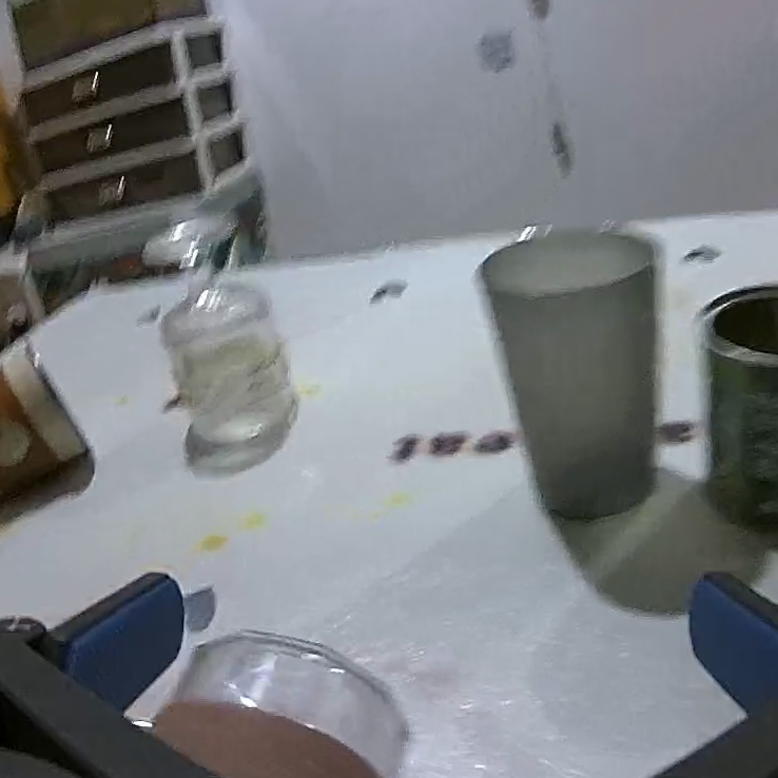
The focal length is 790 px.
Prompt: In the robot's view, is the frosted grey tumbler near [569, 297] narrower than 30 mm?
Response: Nope.

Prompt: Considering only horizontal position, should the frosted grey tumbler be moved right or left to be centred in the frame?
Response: Left.

